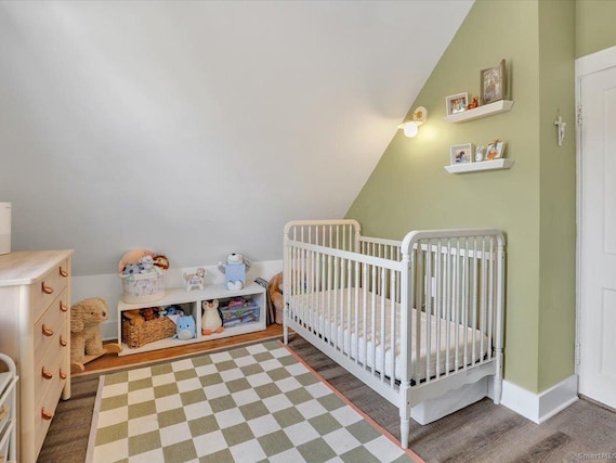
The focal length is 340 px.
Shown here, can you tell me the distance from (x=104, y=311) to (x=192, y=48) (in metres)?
1.94

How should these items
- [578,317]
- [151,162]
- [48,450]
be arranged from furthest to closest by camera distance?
[151,162], [578,317], [48,450]

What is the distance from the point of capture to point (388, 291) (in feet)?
10.1

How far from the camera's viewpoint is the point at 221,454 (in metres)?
1.59

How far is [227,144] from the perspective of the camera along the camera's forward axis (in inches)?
94.5

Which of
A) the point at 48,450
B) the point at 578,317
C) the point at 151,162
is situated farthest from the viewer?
the point at 151,162

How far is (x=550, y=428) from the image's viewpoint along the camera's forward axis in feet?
5.64

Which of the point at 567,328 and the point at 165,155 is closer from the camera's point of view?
the point at 567,328

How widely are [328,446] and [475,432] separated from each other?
2.48 feet

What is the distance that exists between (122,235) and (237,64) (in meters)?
1.71

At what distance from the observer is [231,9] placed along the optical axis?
1.75 m

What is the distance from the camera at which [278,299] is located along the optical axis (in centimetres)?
336

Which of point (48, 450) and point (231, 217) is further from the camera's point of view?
point (231, 217)

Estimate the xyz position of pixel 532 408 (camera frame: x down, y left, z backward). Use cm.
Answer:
(95, -120, -179)

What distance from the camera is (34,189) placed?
2267 mm

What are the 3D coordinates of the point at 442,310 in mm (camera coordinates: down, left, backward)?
(462, -785, -1970)

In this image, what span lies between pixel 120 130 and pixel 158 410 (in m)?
1.65

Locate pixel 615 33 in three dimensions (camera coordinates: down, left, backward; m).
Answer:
(-1.04, -1.61, -1.74)

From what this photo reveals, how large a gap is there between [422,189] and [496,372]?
4.22 ft

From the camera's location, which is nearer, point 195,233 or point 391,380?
point 391,380

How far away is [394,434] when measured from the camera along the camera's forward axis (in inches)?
66.9

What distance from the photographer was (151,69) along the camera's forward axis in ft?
6.16

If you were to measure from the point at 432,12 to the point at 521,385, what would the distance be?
87.7 inches
